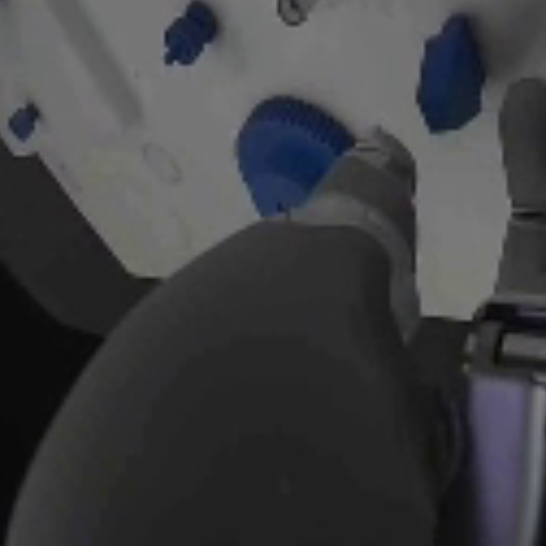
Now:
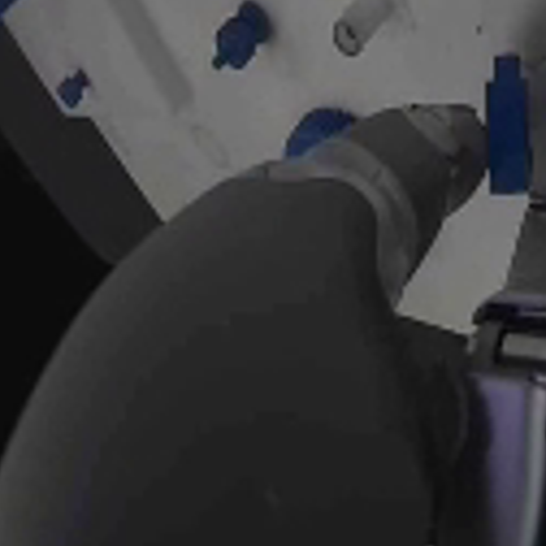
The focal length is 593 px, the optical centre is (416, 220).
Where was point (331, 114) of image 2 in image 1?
[281, 103]
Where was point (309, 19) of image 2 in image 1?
[254, 4]
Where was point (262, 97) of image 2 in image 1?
[211, 96]
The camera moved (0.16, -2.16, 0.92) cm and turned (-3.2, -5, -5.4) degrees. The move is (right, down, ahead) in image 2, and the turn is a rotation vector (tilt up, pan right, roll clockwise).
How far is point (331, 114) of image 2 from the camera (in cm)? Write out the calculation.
Match in image 1: (281, 103)
Lens distortion: too large to triangulate
Estimated depth ≈ 20.5 cm
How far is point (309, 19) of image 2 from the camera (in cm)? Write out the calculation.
Match in image 1: (254, 4)
Lens distortion: too large to triangulate
Estimated depth ≈ 18.4 cm
